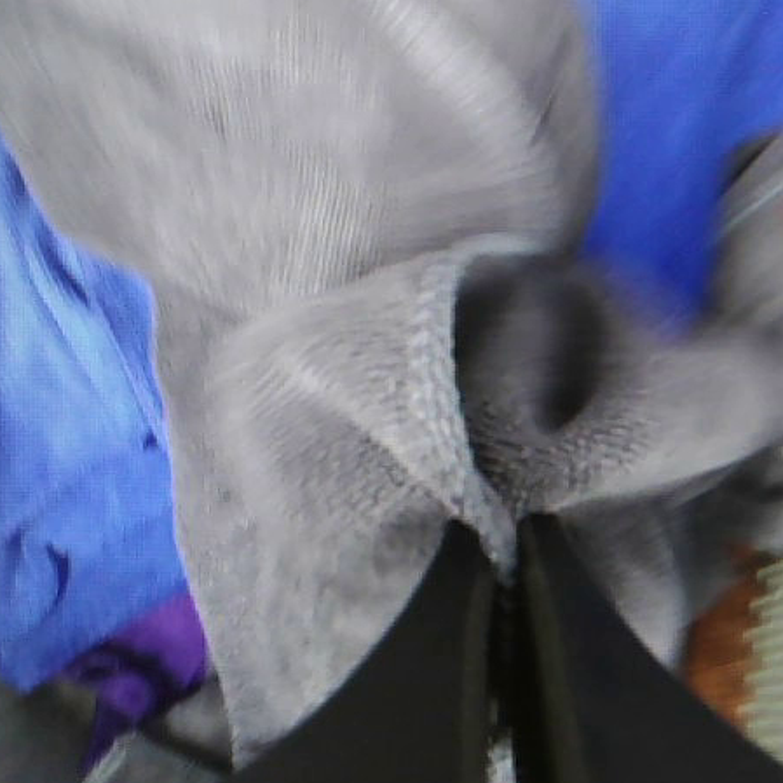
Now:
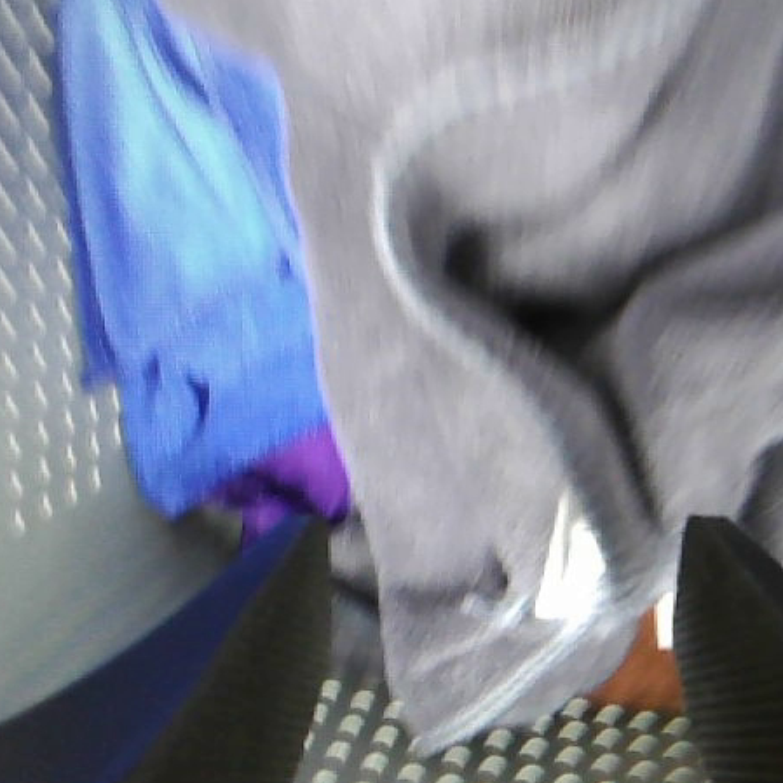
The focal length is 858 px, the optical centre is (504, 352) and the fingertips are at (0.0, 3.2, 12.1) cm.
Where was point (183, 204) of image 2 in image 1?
[57, 387]
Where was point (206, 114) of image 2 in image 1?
[84, 310]
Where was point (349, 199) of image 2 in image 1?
[206, 378]
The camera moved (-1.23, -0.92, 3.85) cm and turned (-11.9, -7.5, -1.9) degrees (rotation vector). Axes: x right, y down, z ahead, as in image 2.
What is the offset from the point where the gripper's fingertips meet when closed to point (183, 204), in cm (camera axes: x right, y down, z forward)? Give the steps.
Match in image 1: (57, 387)
Lens distortion: small
Corrected for the turn = (57, 387) rotated by (11.9, 7.5, 1.9) degrees = (188, 198)
Parallax in y = 198 - 204 = -6 px, too small to triangulate
Estimated depth ≈ 21.9 cm
Right of the camera = (x - centre x) * depth / focal length = (183 - 504) * 21.9 / 858 = -8.2 cm
Down from the camera = (y - centre y) * depth / focal length = (204 - 352) * 21.9 / 858 = -3.8 cm
From the fingertips = (right, down, depth) - fingertips = (-8.2, -3.8, 21.9) - (0.0, 3.2, 12.1) = (-8.2, -7.0, 9.8) cm
Between the fingers? no
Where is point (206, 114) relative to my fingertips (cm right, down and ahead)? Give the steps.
Match in image 1: (84, 310)
Lens distortion: small
Corrected for the turn = (84, 310) rotated by (11.9, 7.5, 1.9) degrees = (209, 122)
Parallax in y = 122 - 114 = 8 px, too small to triangulate
Estimated depth ≈ 19.8 cm
Right of the camera = (x - centre x) * depth / focal length = (206 - 504) * 19.8 / 858 = -6.9 cm
Down from the camera = (y - centre y) * depth / focal length = (114 - 352) * 19.8 / 858 = -5.5 cm
From the fingertips = (right, down, depth) - fingertips = (-6.9, -5.5, 19.8) - (0.0, 3.2, 12.1) = (-6.9, -8.7, 7.7) cm
Between the fingers? no
